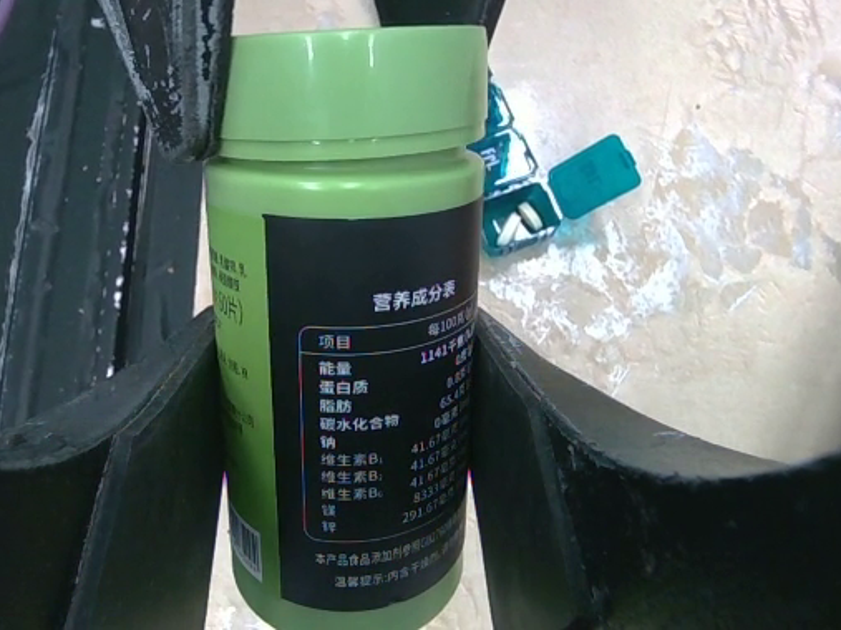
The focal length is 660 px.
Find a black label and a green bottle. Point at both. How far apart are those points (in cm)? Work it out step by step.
Black label: at (372, 297), depth ≈ 9.9 cm
Green bottle: at (344, 183), depth ≈ 9.5 cm
Difference in the image plane ≈ 1.7 cm
Depth difference = 9.9 - 9.5 = 0.4 cm
Total distance = sqrt(difference in the image plane^2 + depth difference^2) = sqrt(1.7^2 + 0.4^2) = 1.7 cm
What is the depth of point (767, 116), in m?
0.341
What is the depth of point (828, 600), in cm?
3.9
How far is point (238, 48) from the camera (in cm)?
9.6
